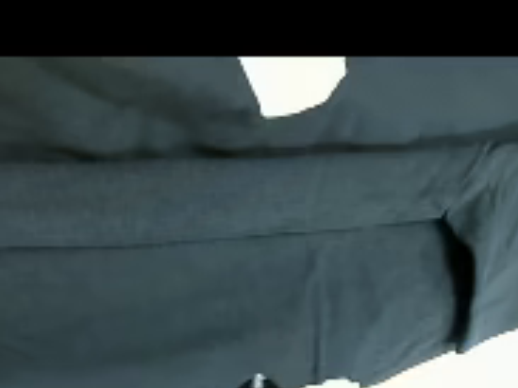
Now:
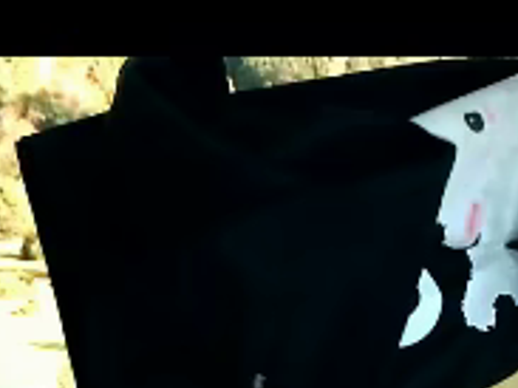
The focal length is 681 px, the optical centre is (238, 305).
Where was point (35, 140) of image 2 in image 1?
out of view
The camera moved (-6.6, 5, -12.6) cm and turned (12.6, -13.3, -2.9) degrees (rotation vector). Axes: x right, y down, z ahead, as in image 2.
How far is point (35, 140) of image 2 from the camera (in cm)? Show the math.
In image 1: out of view, so can't triangulate
Depth by eye: about 29.0 cm
